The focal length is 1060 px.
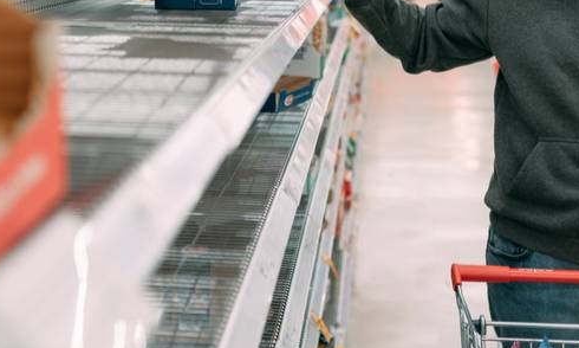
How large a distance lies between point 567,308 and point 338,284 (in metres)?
1.68

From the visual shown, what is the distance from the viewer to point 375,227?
6.24 m

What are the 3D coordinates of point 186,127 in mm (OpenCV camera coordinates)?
(-101, -46, 1034)

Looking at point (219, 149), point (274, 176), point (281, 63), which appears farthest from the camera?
point (274, 176)

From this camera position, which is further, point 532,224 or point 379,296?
point 379,296

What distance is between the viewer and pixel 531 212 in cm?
256

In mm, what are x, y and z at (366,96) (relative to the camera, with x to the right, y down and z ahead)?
(824, -827, 11274)

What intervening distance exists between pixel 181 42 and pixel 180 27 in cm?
26

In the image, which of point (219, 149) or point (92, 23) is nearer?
point (219, 149)

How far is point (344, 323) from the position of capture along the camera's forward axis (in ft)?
13.6

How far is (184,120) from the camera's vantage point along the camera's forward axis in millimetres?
1081

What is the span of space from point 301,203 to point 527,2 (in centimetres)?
85

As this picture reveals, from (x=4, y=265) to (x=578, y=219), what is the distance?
6.80 feet

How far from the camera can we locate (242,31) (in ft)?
6.69

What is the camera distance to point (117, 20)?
2.16 metres

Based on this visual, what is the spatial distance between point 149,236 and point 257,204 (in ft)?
4.81

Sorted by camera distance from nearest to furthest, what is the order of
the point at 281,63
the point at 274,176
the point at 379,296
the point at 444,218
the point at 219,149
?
1. the point at 219,149
2. the point at 281,63
3. the point at 274,176
4. the point at 379,296
5. the point at 444,218

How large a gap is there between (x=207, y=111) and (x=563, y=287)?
158cm

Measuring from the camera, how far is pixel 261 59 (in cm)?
163

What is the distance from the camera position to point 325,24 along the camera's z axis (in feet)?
13.4

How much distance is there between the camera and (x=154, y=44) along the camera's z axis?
1761 mm

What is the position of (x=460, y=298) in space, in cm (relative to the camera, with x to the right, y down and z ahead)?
(33, 24, 208)
